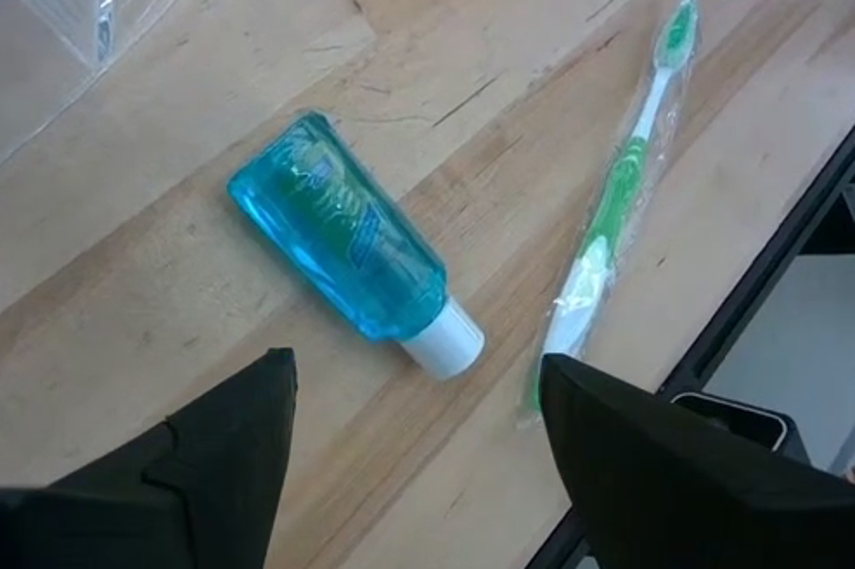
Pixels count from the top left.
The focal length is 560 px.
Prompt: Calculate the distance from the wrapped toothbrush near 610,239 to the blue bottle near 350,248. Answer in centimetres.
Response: 11.3cm

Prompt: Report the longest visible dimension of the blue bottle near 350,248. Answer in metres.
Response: 0.089m

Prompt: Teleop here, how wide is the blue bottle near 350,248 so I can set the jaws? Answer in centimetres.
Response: 3.4cm

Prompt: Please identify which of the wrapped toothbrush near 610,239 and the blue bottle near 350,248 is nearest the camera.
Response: the blue bottle

